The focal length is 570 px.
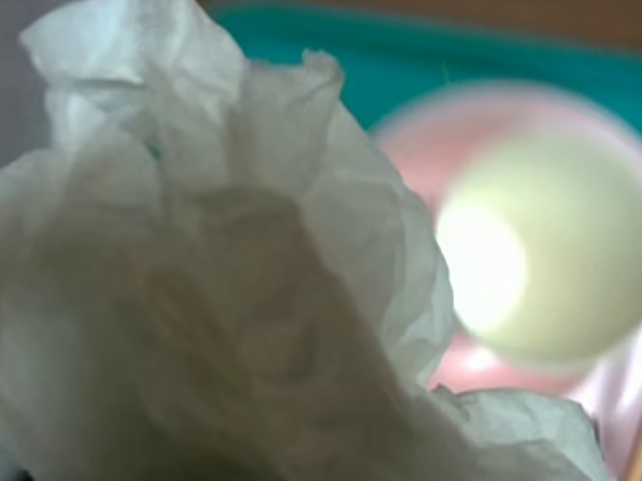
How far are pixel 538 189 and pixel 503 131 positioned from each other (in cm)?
7.7

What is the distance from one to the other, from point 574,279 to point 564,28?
16.2 cm

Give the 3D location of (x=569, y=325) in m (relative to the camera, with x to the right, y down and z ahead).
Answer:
(0.081, 0.028, 0.178)

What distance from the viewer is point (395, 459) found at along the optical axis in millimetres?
79

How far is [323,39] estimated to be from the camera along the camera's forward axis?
0.868 ft

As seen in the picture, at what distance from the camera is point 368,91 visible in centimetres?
27.0

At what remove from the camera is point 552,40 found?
0.919ft

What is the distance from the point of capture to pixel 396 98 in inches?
10.65

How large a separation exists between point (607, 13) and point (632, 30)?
16 mm

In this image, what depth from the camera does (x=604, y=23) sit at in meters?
0.283

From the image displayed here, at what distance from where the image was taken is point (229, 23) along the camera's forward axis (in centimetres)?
25.9

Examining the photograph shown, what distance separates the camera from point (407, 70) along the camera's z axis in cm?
27.2

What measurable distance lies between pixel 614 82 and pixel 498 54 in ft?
0.201

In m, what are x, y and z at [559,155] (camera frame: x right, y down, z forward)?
(0.075, -0.027, 0.175)

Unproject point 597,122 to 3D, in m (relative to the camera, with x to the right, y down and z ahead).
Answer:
(0.130, -0.055, 0.259)

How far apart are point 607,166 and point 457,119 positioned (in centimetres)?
8.7

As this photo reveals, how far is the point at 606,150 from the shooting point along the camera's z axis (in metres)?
0.174

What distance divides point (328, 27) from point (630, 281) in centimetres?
17.0
